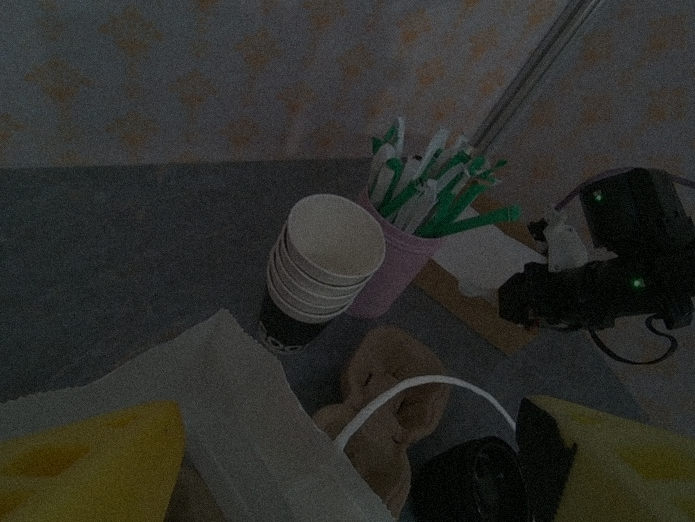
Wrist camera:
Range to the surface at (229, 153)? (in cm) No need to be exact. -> around 63 centimeters
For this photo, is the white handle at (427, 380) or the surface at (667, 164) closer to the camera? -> the white handle at (427, 380)
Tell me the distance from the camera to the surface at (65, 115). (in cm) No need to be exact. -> around 49 centimeters
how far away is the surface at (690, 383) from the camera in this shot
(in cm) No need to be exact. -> around 62 centimeters
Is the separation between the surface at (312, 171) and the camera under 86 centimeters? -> yes
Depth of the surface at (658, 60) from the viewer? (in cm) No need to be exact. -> around 60 centimeters
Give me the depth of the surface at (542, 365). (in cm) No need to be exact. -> around 60 centimeters
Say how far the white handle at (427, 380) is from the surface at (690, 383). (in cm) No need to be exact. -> around 63 centimeters
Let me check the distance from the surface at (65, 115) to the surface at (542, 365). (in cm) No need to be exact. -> around 69 centimeters
